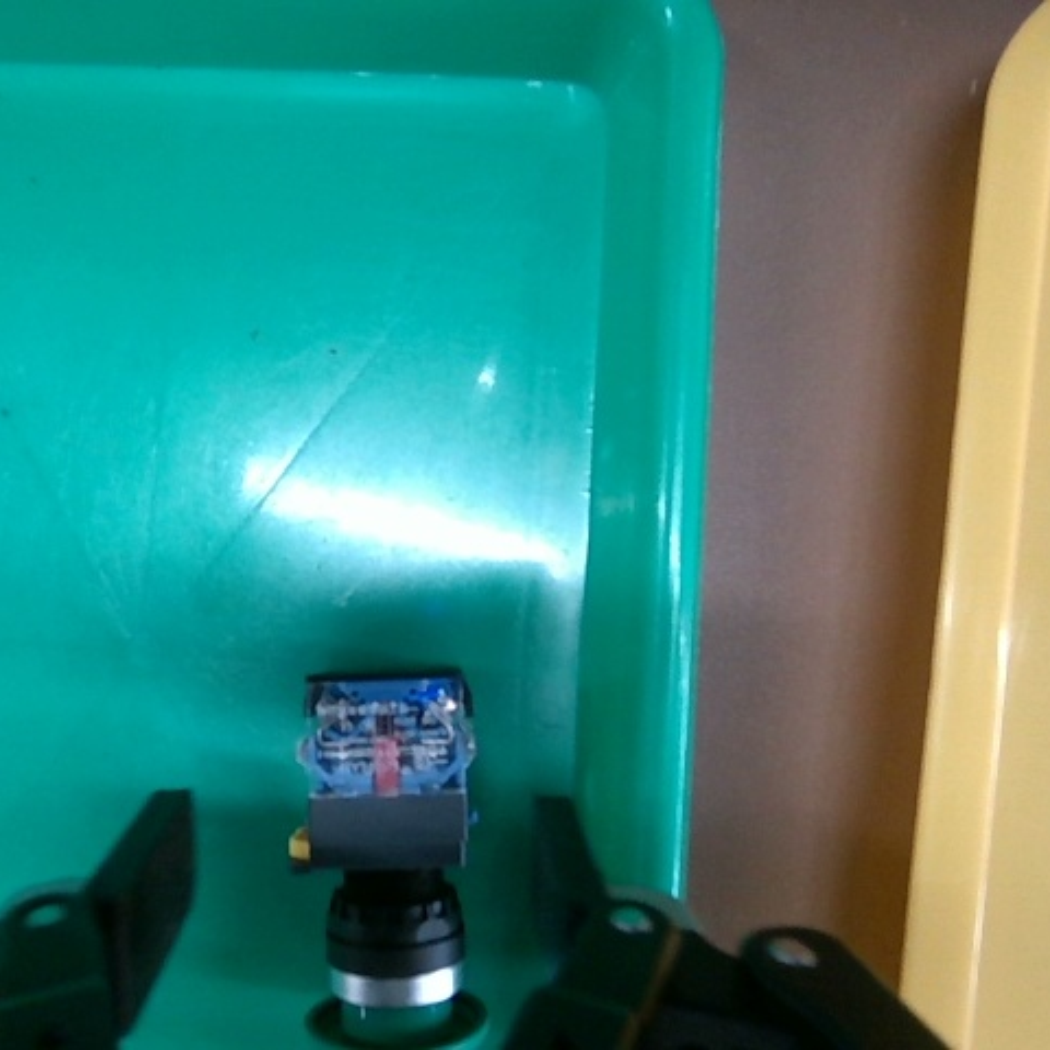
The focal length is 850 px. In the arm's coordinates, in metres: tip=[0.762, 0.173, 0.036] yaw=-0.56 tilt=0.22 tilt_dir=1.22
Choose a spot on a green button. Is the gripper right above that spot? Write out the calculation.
Green button: pixel (386, 843)
Where the gripper would land: (372, 823)
Error right in the image ≈ 0.003 m
Error up in the image ≈ -0.004 m
Image right, in the arm's axes = (cos(yaw), sin(yaw)) = (cos(-0.56), sin(-0.56)) = (0.847, -0.531)
Image up, in the arm's axes = (-sin(yaw), cos(yaw)) = (0.531, 0.847)
Move = error right × image right + error up × image up = 0.003 × (0.847, -0.531) + (-0.004) × (0.531, 0.847) = (0.000, -0.005) m
Goal = tip + move = (0.762, 0.173) + (0.000, -0.005) = (0.762, 0.168) m
Length of the move = √(0.000² + (-0.005)²) = 0.005 m
Lined up (within 0.02 m)? 0.005 < 0.02, so yes
